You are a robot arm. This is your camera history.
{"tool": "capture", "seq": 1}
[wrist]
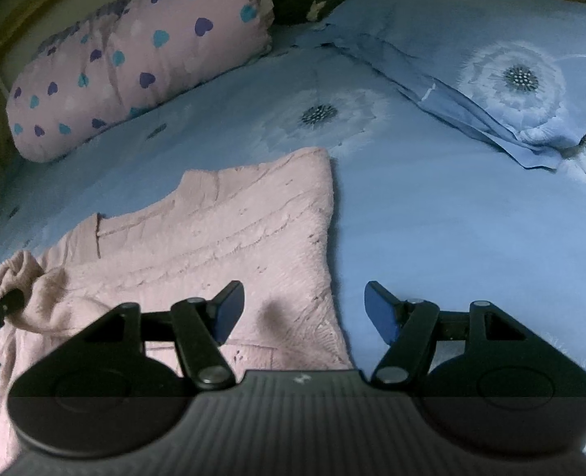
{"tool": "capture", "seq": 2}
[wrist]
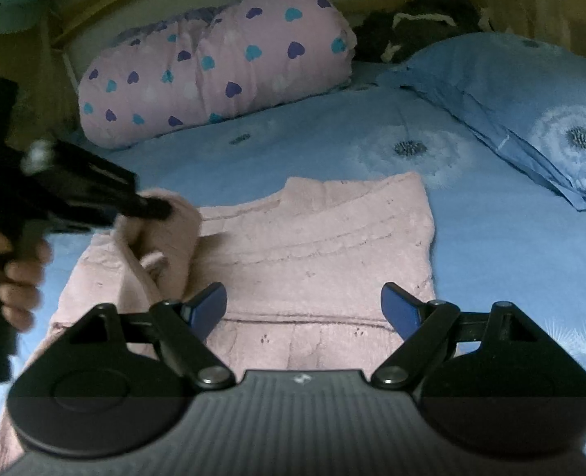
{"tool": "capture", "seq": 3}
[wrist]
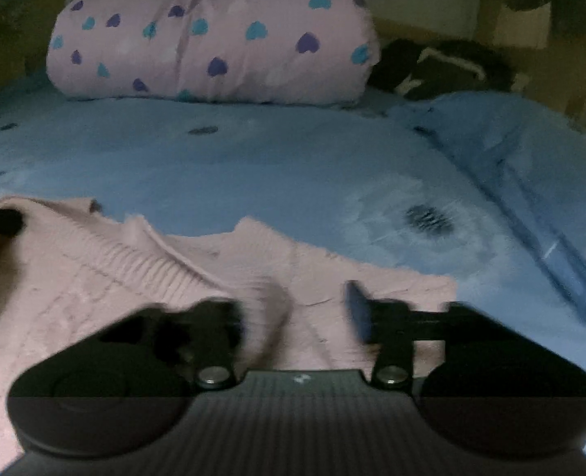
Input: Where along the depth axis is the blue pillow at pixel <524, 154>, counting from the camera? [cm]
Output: 31.9
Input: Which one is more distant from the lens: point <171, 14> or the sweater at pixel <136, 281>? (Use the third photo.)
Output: point <171, 14>
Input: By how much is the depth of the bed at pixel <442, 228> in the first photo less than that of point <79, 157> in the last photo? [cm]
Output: 14.5
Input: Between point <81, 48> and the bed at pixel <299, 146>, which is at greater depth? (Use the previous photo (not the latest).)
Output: point <81, 48>
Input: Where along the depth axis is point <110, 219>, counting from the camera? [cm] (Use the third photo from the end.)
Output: 34.6
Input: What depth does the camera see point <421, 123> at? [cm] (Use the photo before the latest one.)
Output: 44.5
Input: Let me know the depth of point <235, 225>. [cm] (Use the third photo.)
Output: 24.8
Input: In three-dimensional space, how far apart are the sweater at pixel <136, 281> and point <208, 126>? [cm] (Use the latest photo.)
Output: 39.8
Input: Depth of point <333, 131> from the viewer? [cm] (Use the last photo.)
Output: 47.6
